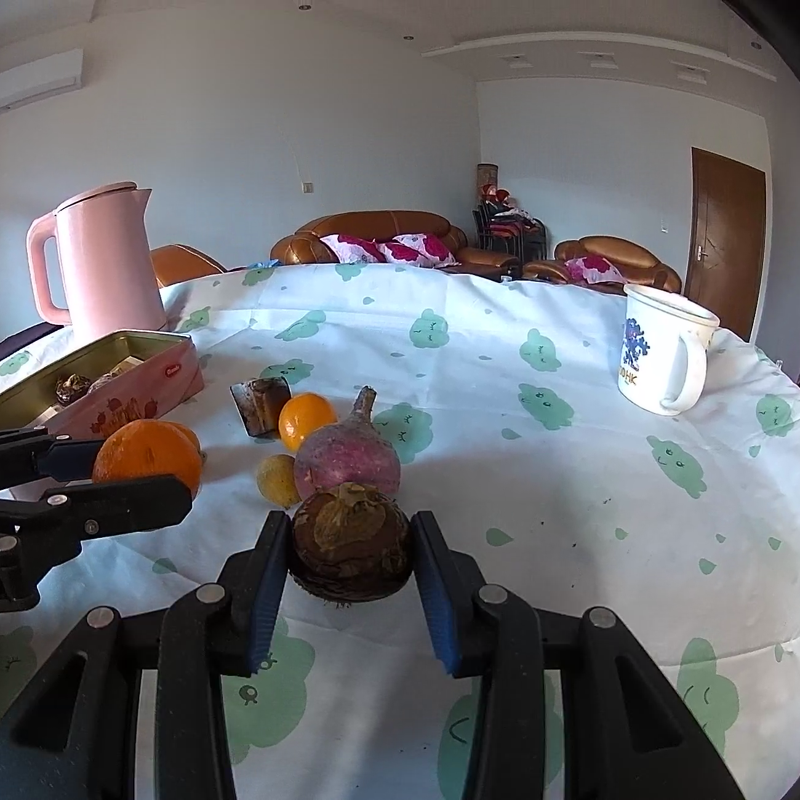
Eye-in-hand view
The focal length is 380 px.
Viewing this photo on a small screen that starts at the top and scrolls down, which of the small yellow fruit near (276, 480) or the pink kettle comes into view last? the small yellow fruit
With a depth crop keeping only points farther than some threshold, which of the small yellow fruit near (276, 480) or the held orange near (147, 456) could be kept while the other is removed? the small yellow fruit
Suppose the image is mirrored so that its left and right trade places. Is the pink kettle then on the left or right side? right
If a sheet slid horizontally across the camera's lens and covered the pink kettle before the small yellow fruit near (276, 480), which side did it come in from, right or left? left
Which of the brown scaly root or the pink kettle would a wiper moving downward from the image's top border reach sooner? the pink kettle
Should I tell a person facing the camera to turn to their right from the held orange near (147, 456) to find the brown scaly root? no
